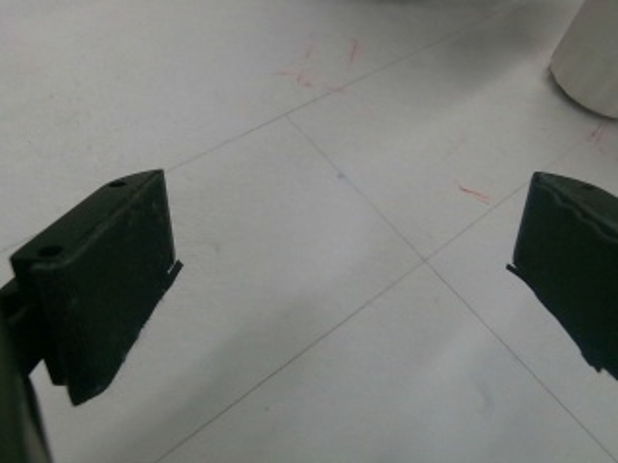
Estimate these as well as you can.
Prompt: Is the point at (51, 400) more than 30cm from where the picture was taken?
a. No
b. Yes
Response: a

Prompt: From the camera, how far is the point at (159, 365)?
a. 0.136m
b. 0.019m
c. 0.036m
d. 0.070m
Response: a

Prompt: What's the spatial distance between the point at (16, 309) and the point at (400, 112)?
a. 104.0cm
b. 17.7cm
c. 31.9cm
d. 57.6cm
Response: b

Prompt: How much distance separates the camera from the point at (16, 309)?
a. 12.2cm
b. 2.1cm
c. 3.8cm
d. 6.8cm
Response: d

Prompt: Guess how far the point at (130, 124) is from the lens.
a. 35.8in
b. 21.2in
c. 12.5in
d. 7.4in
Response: d

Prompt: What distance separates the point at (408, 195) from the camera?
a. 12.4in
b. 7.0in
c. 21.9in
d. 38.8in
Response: b

